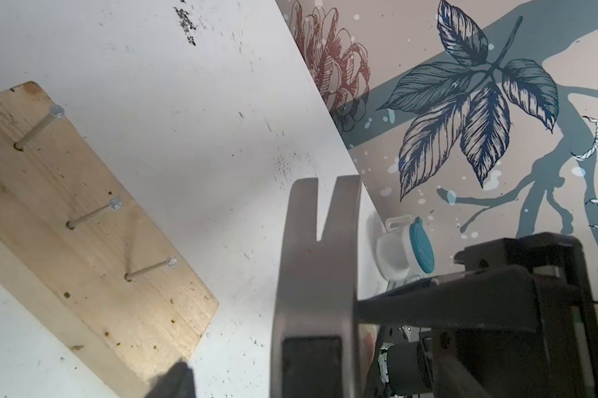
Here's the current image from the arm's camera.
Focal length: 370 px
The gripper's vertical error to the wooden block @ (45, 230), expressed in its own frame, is 44 mm down.
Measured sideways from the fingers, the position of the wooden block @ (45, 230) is 158 mm left.
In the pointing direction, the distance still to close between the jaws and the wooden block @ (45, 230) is 117 mm.
